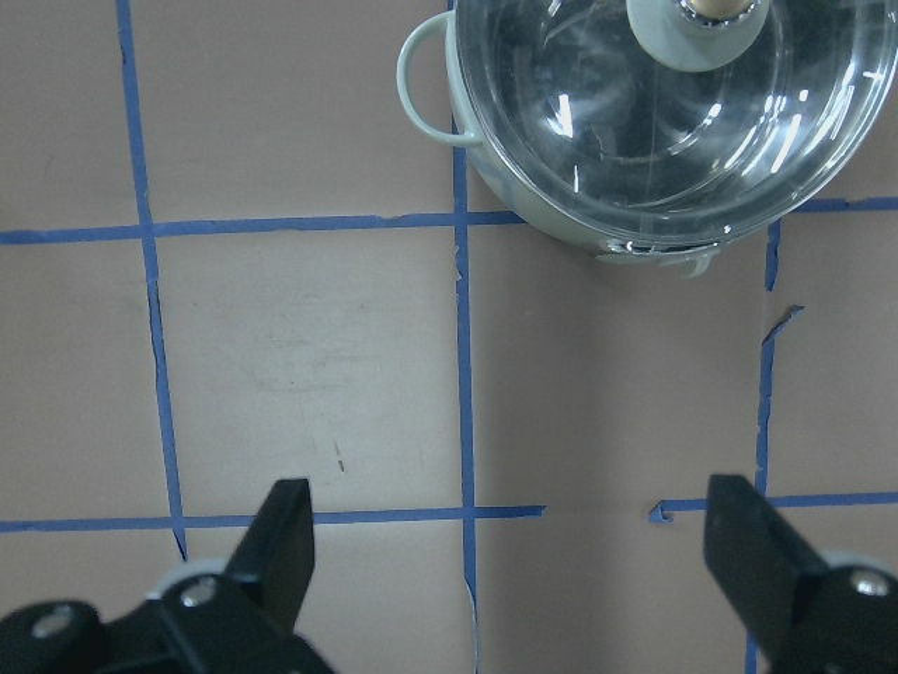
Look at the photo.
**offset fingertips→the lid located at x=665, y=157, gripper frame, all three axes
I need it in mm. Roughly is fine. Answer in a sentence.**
In gripper coordinates, the offset from the fingertips to the lid located at x=665, y=157 is 119 millimetres right, 96 millimetres up and 310 millimetres forward.

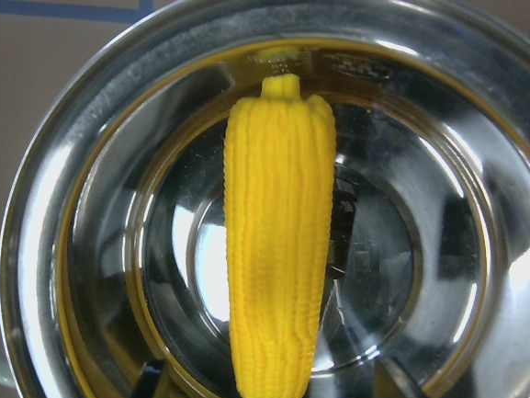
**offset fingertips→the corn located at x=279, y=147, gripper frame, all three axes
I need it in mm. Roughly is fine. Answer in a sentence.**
In gripper coordinates, the offset from the fingertips to the corn located at x=279, y=147 is 5 millimetres right, 87 millimetres up and 27 millimetres forward.

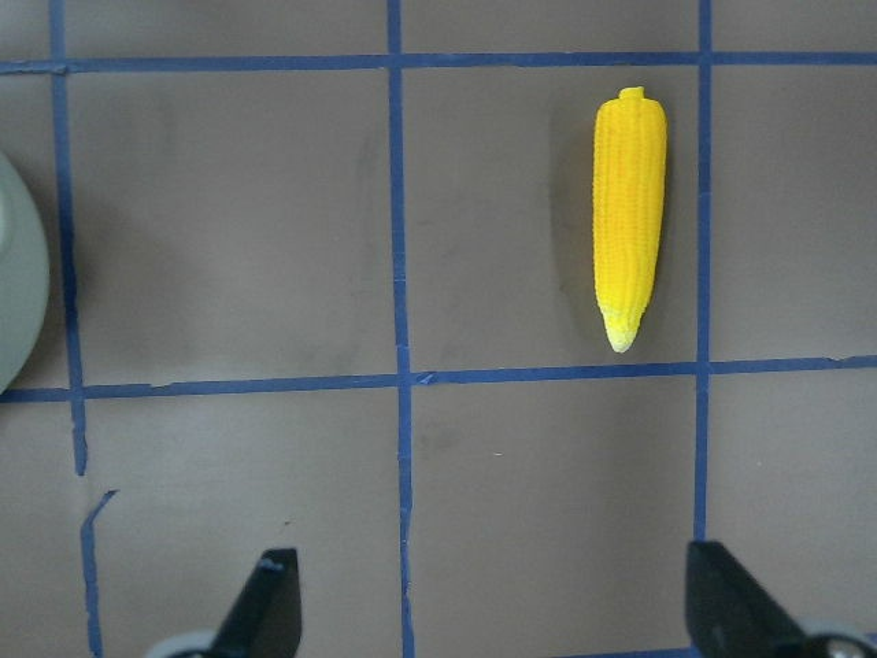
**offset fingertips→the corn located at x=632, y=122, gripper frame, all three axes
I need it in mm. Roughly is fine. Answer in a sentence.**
In gripper coordinates, the offset from the fingertips to the corn located at x=632, y=122 is 116 millimetres right, 171 millimetres up and 297 millimetres forward.

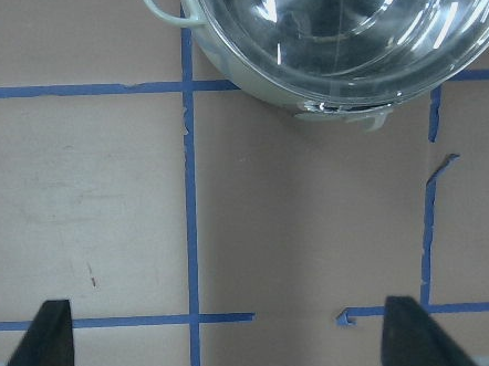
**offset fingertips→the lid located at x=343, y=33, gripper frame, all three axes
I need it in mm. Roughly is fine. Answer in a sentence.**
In gripper coordinates, the offset from the fingertips to the lid located at x=343, y=33 is 112 millimetres right, 107 millimetres up and 309 millimetres forward.

